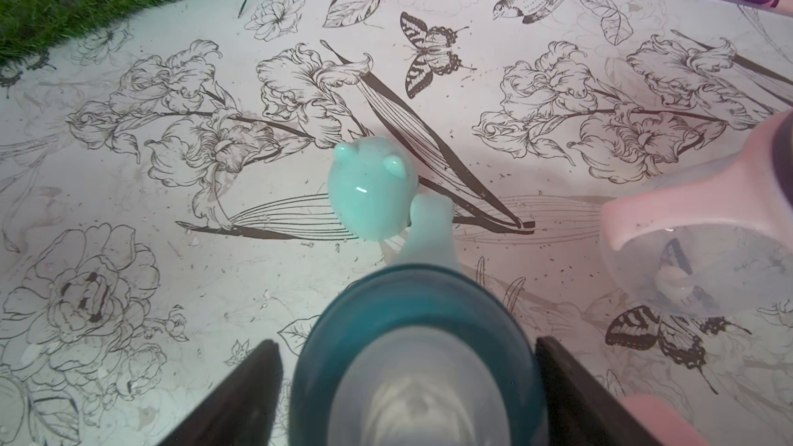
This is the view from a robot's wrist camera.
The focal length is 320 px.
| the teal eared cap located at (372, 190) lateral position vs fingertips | left: 1 inch |
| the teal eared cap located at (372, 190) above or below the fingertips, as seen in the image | above |
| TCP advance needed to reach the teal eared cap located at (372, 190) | 4 inches |
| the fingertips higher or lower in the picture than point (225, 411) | higher |
